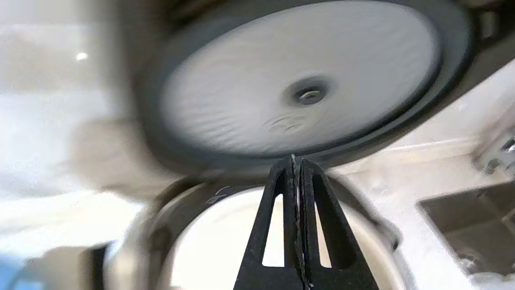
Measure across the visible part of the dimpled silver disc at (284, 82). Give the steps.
Actual size: about 19.7 cm
Opposite edges: (162, 111), (439, 46)
Size in the image = sqrt((439 - 162)^2 + (111 - 46)^2) = 285 px
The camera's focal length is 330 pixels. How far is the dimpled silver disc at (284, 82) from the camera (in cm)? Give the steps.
Depth = focal length * actual size / size in the image = 330 * 19.7 / 285 = 22.8 cm
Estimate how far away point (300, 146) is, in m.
0.350
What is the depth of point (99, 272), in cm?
46.9
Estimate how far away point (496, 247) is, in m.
0.890
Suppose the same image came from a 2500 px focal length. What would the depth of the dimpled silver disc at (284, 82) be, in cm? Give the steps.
Depth = focal length * actual size / size in the image = 2500 * 19.7 / 285 = 172.8 cm
